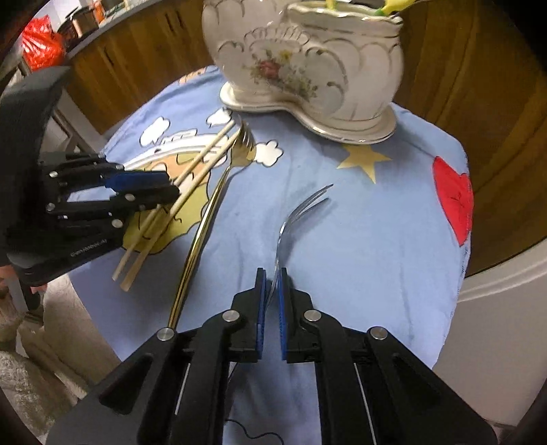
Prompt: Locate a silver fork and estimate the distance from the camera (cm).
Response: (293, 215), 14.9cm

